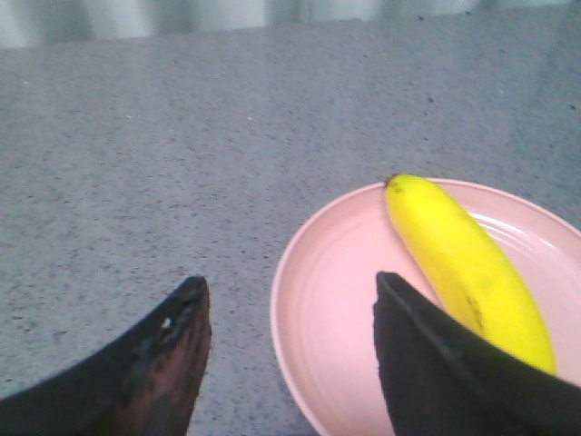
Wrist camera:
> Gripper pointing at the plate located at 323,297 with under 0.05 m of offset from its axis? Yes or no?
no
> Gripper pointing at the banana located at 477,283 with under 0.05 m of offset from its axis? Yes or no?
no
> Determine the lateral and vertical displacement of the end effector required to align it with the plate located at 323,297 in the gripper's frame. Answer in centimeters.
The sideways and vertical offset from the gripper's axis to the plate located at 323,297 is 2.2 cm to the right and 8.2 cm down.
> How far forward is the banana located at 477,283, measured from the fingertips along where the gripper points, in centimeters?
Close to 10.7 cm.
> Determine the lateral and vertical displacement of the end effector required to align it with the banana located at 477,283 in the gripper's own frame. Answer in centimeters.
It's 9.9 cm to the right and 5.2 cm down.
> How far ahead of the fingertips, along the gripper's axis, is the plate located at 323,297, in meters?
0.141 m ahead.
